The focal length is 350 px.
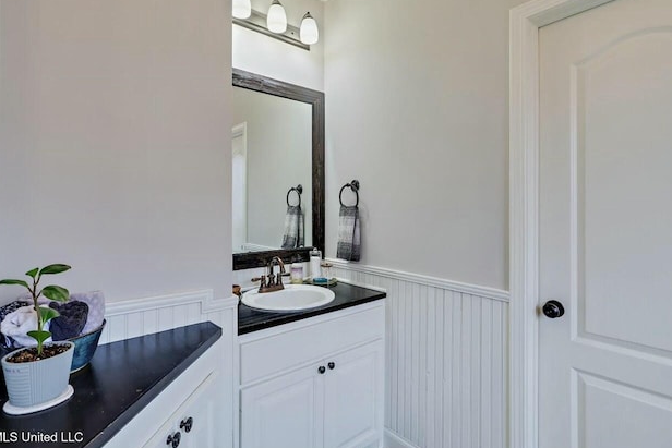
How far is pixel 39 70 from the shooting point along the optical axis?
1080 millimetres

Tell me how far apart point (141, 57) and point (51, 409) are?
1100 mm

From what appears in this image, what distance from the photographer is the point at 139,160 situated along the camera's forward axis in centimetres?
124

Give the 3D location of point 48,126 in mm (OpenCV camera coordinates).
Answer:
(-885, -299, 1091)

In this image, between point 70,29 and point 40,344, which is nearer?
point 40,344

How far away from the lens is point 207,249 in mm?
1392

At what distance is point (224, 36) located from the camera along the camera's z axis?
1420 mm

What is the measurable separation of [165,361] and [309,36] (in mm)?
1960

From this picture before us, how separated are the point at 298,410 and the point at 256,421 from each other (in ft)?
0.66

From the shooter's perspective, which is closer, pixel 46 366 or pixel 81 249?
pixel 46 366

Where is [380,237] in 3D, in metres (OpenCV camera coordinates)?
(0.25, 0.07, 1.99)

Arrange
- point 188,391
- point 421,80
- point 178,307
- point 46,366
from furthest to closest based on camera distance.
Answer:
1. point 421,80
2. point 178,307
3. point 188,391
4. point 46,366

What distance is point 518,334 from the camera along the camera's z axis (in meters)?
1.39

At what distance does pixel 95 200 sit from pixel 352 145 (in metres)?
1.38

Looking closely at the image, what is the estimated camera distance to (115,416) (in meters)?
0.76

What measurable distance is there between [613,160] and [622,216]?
0.19m

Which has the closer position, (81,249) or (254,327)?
(81,249)

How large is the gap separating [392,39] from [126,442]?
6.56 feet

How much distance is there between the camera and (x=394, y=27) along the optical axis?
188 cm

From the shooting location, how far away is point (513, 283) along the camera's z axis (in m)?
1.40

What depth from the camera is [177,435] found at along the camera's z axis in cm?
102

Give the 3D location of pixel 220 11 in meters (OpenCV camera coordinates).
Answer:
(-0.46, -0.85, 1.41)

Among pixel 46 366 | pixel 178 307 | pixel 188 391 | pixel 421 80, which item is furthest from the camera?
pixel 421 80
